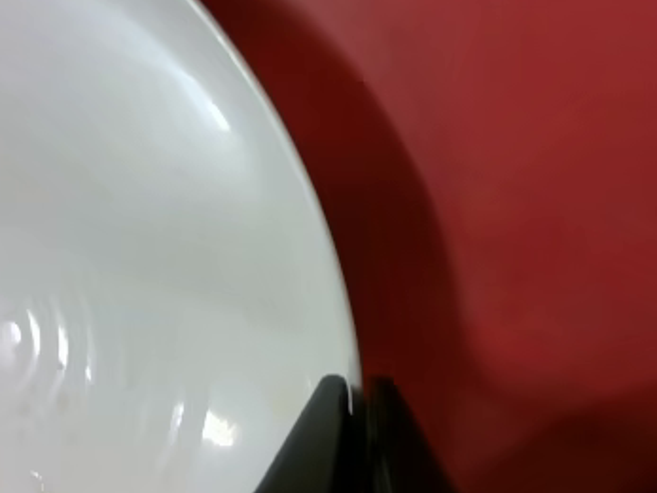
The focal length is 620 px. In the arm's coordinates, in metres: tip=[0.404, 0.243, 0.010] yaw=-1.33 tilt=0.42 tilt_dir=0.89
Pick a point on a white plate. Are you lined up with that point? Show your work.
White plate: at (53, 330)
Going straight down, the gripper lands at: (382, 360)
Gap right in the image ≈ -0.068 m
Gap up in the image ≈ -0.001 m
Image right, in the arm's axes = (cos(yaw), sin(yaw)) = (cos(-1.33), sin(-1.33)) = (0.238, -0.971)
Image up, in the arm's axes = (-sin(yaw), cos(yaw)) = (0.971, 0.238)
Move = gap right · image right + gap up · image up = -0.068 · (0.238, -0.971) + (-0.001) · (0.971, 0.238) = (-0.017, 0.066) m
Target = tip + move = (0.404, 0.243) + (-0.017, 0.066) = (0.387, 0.309) m
Distance to move = √((-0.017)² + 0.066²) = 0.068 m
Lined up (within 0.02 m)? 0.068 ≥ 0.02, so no
